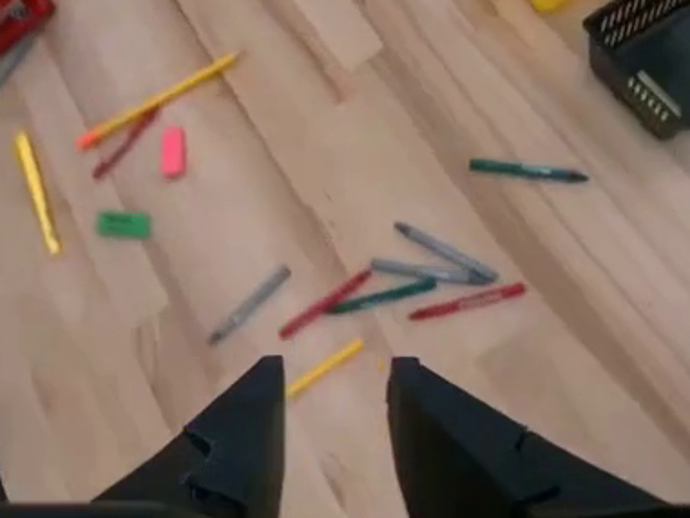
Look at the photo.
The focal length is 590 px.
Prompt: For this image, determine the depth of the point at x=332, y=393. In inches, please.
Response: 17.5 inches

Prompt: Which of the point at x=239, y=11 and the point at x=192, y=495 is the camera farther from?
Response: the point at x=239, y=11

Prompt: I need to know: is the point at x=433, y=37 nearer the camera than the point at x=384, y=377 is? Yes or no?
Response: no

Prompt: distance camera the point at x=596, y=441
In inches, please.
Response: 16.4 inches

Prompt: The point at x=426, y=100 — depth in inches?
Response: 20.1 inches

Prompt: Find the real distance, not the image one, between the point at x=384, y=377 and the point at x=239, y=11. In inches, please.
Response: 14.6 inches

